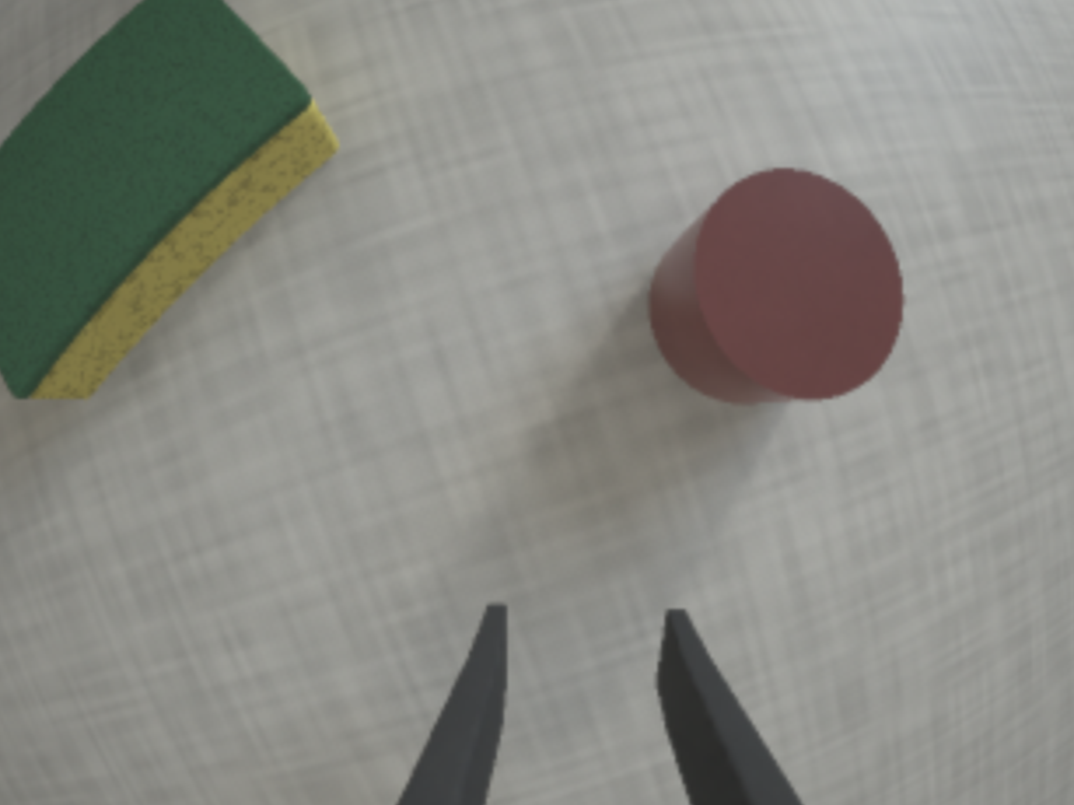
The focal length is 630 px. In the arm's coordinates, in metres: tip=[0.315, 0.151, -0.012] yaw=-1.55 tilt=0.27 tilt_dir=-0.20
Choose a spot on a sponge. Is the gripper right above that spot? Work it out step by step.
Sponge: pixel (127, 187)
Spot straight below the gripper: (566, 595)
Offset right in the picture ≈ -0.119 m
Offset up in the picture ≈ 0.107 m
Picture right, in the arm's axes = (cos(yaw), sin(yaw)) = (cos(-1.55), sin(-1.55)) = (0.021, -1.000)
Picture up, in the arm's axes = (-sin(yaw), cos(yaw)) = (1.000, 0.021)
Move = offset right * picture right + offset up * picture up = -0.119 * (0.021, -1.000) + 0.107 * (1.000, 0.021) = (0.105, 0.121) m
Target = tip + move = (0.315, 0.151) + (0.105, 0.121) = (0.420, 0.272) m
Distance to move = sqrt(0.105^2 + 0.121^2) = 0.160 m
Lined up (within 0.02 m)? 0.160 >= 0.02, so no
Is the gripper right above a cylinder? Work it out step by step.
Cylinder: pixel (778, 292)
Spot straight below the gripper: (566, 595)
Offset right in the picture ≈ 0.041 m
Offset up in the picture ≈ 0.080 m
Picture right, in the arm's axes = (cos(yaw), sin(yaw)) = (cos(-1.55), sin(-1.55)) = (0.021, -1.000)
Picture up, in the arm's axes = (-sin(yaw), cos(yaw)) = (1.000, 0.021)
Move = offset right * picture right + offset up * picture up = 0.041 * (0.021, -1.000) + 0.080 * (1.000, 0.021) = (0.081, -0.039) m
Target = tip + move = (0.315, 0.151) + (0.081, -0.039) = (0.396, 0.112) m
Distance to move = sqrt(0.081^2 + (-0.039)^2) = 0.090 m
Lined up (within 0.02 m)? 0.090 >= 0.02, so no
